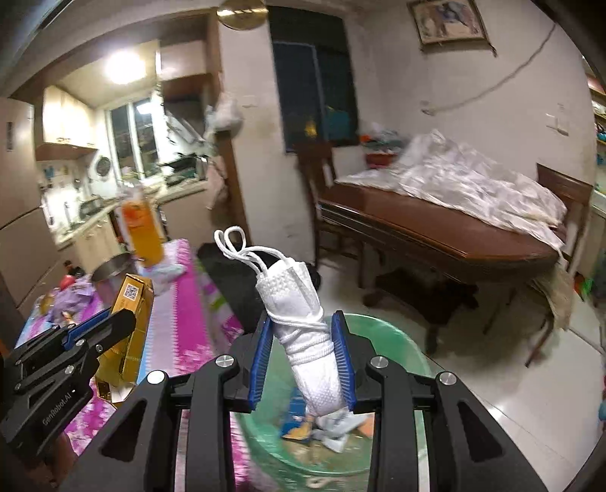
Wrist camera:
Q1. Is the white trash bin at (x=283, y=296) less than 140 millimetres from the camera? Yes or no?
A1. Not found

Q2. Give the pixel coordinates of the rolled white face mask.
A2. (x=303, y=325)

Q3. Which is further off, the green plastic bin at (x=394, y=340) or the spot at pixel (x=459, y=109)?
A3. spot at pixel (x=459, y=109)

